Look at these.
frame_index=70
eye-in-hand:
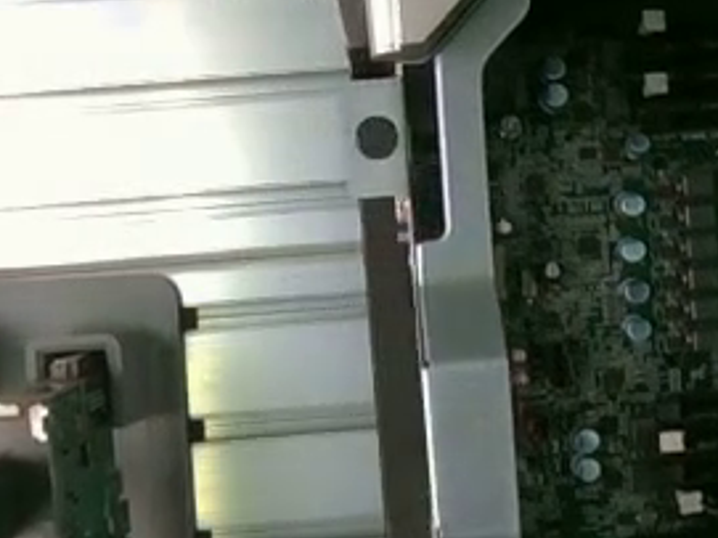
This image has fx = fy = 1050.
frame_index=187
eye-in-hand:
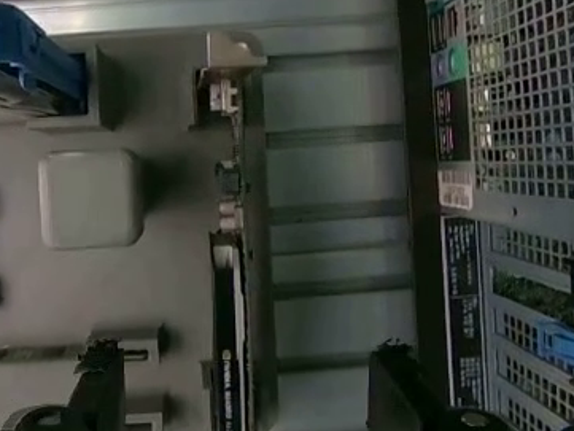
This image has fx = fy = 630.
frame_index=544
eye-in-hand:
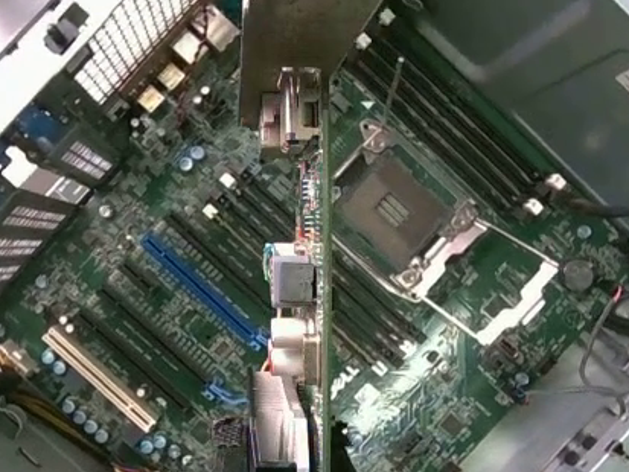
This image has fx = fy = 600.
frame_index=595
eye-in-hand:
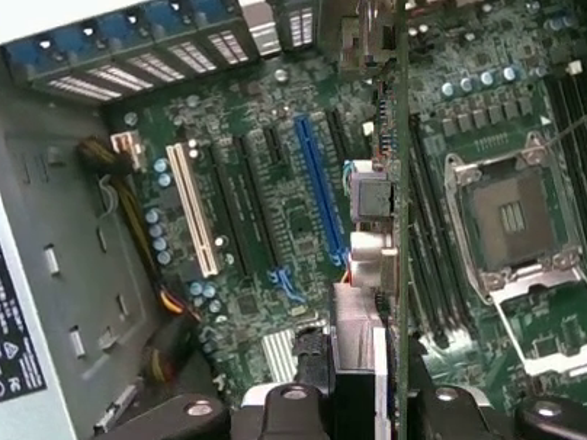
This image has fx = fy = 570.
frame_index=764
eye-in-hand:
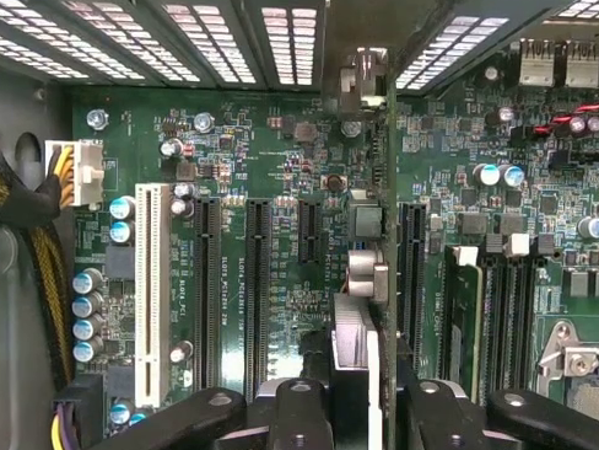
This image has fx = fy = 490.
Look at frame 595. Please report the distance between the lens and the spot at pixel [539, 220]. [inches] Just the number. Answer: 14.5
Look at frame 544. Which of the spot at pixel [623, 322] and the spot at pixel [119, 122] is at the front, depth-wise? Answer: spot at pixel [119, 122]
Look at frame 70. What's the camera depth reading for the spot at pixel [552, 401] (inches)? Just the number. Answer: 13.7
